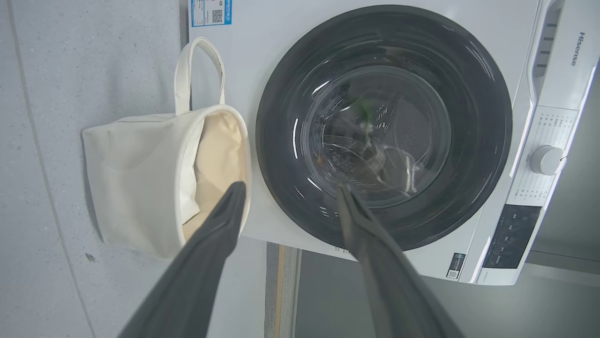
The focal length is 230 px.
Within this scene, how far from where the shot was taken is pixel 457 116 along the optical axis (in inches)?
17.52

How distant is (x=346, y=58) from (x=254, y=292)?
49.55 inches

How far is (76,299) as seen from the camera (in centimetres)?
40.8

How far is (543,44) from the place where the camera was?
0.39 metres

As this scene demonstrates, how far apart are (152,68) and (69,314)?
52.6 centimetres

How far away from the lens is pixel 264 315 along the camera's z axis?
1498mm

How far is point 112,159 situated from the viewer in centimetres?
37.2

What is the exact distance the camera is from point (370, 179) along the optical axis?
1.822 ft

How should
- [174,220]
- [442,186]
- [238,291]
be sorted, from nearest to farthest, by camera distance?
[174,220], [442,186], [238,291]

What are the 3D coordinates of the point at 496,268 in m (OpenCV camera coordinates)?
(0.453, 0.205, 0.513)

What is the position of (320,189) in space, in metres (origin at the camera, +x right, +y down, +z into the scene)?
(0.048, 0.025, 0.583)

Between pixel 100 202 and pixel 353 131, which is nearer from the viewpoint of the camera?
pixel 100 202

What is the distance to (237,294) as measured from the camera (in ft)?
3.57

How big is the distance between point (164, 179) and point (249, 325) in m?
1.25

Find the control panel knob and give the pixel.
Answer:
[546, 159]

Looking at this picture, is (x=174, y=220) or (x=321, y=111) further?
(x=321, y=111)

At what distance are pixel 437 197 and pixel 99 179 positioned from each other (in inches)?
25.50

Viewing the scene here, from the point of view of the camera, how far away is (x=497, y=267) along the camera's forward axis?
51.3cm
